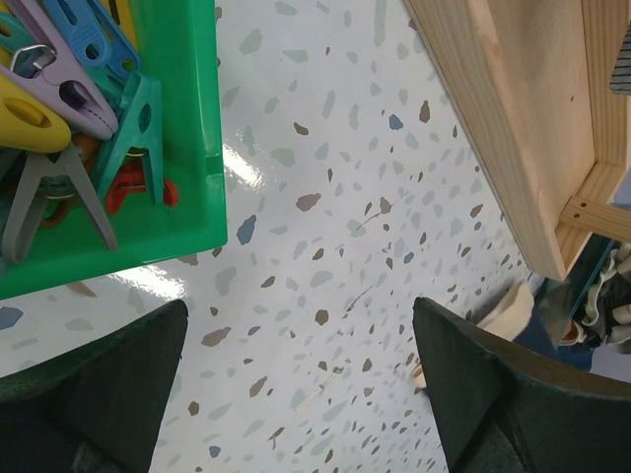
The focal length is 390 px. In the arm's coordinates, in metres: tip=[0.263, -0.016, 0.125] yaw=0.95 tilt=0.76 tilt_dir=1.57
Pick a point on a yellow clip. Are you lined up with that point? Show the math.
Yellow clip: pixel (32, 127)
Spot straight below the gripper: (186, 215)
Error right in the image ≈ -0.067 m
Error up in the image ≈ 0.066 m
Image right, in the arm's axes = (cos(yaw), sin(yaw)) = (cos(0.95), sin(0.95)) = (0.582, 0.813)
Image up, in the arm's axes = (-sin(yaw), cos(yaw)) = (-0.813, 0.582)
Move = error right * image right + error up * image up = -0.067 * (0.582, 0.813) + 0.066 * (-0.813, 0.582) = (-0.093, -0.016) m
Target = tip + move = (0.263, -0.016) + (-0.093, -0.016) = (0.170, -0.032) m
Distance to move = sqrt((-0.093)^2 + (-0.016)^2) = 0.094 m
Lined up (within 0.02 m)? 0.094 >= 0.02, so no
